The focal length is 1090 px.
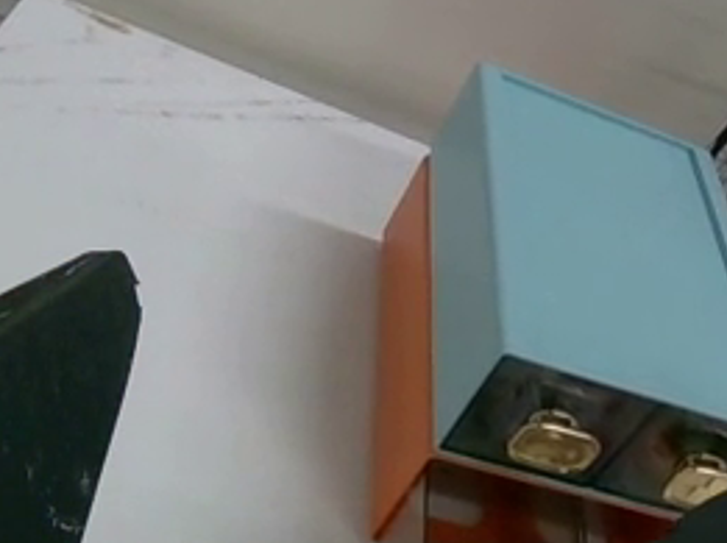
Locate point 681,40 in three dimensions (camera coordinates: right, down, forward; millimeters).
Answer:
(229, -166, 756)

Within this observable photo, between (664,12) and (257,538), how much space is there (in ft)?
1.497

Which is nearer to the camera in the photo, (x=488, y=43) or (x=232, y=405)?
(x=232, y=405)

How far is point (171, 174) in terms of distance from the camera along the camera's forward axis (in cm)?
68.0

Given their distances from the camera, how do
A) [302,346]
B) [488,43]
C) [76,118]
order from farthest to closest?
[488,43], [76,118], [302,346]

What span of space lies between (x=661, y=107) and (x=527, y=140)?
257 mm

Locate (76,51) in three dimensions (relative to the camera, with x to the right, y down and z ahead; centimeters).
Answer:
(-18.7, -14.6, 73.0)

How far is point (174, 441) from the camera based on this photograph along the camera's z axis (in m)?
0.548

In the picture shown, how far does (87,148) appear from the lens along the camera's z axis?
668 millimetres

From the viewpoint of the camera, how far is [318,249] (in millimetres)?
685

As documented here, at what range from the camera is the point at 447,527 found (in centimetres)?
53.1

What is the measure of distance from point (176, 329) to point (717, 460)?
0.931 ft

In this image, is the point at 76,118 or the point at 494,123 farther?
the point at 76,118

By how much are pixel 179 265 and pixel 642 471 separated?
0.919 feet

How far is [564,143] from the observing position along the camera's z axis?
595mm

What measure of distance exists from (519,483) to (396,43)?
1.188 ft

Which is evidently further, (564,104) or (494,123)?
(564,104)

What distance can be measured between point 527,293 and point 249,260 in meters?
0.218

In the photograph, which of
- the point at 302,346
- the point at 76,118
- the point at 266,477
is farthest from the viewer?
the point at 76,118

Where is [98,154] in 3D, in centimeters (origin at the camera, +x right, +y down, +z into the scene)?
(-15.6, -7.1, 66.8)

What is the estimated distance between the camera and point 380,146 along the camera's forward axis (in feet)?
2.591

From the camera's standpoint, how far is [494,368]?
461mm

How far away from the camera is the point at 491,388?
46.9 centimetres
